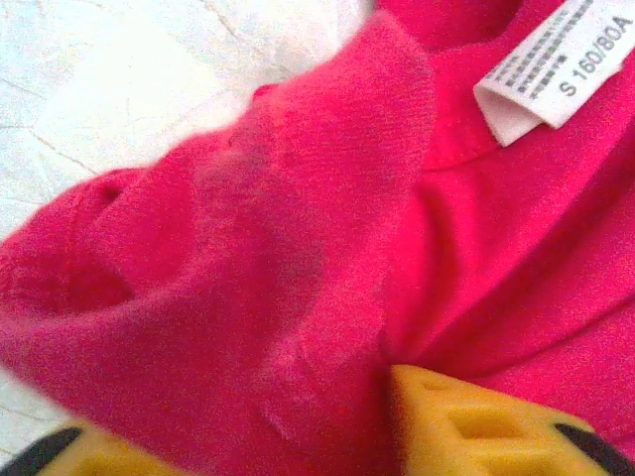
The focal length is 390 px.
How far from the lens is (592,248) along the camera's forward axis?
93 mm

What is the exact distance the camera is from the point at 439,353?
0.097m

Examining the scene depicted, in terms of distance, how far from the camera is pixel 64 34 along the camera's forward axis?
0.298ft

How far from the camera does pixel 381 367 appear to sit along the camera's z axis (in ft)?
0.308

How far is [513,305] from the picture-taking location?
3.75 inches

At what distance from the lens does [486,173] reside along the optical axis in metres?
0.095

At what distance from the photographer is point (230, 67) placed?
0.104m

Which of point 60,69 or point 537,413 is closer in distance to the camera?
point 537,413

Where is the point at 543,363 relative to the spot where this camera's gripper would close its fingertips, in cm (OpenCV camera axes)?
(5.5, -0.5, 0.0)

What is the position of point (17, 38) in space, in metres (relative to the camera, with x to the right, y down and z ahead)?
(-0.067, -0.046, 0.088)

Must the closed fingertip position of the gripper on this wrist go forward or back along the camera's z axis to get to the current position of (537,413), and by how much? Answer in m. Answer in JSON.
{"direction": "back", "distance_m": 0.026}

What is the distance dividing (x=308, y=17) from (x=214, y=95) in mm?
36

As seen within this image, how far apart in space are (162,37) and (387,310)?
0.292 ft

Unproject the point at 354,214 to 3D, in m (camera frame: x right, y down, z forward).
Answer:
(0.009, -0.005, 0.082)

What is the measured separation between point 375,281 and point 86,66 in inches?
3.38

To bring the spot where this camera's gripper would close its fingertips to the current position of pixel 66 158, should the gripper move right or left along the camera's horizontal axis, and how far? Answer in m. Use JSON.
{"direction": "left", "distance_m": 0.060}

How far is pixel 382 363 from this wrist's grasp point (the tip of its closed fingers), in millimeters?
17

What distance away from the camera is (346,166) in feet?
0.266

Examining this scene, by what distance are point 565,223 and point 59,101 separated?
0.126 meters

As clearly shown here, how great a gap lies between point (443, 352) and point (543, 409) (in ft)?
0.098

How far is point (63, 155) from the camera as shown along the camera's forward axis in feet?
0.303

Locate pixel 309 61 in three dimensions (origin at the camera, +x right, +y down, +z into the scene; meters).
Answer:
(-0.001, -0.051, 0.112)

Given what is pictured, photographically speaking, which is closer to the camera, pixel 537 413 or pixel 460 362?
pixel 537 413

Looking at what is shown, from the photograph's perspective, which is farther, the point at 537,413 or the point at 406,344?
the point at 406,344

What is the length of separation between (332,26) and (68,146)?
7.9 cm
